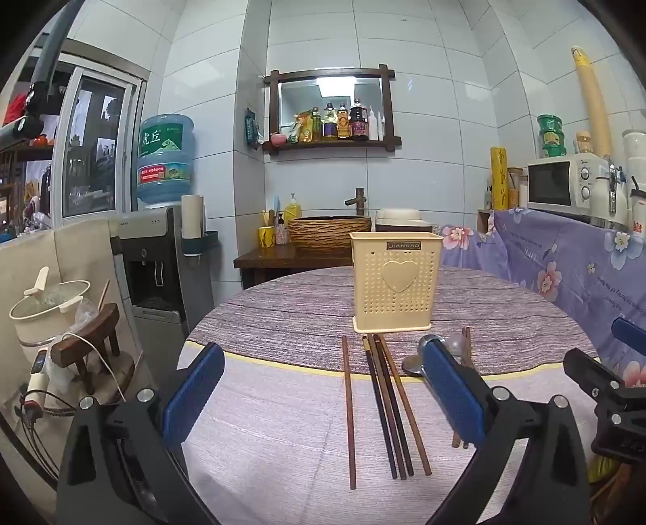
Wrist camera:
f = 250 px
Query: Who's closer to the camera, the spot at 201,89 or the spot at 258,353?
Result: spot at 258,353
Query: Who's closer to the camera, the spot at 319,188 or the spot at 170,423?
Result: spot at 170,423
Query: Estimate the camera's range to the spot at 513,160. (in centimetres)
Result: 101.9
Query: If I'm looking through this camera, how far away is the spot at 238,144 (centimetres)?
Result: 97.7
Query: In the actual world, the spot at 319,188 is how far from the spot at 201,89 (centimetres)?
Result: 85.6
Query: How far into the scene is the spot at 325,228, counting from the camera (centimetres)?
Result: 95.9
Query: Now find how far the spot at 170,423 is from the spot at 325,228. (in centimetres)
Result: 93.0
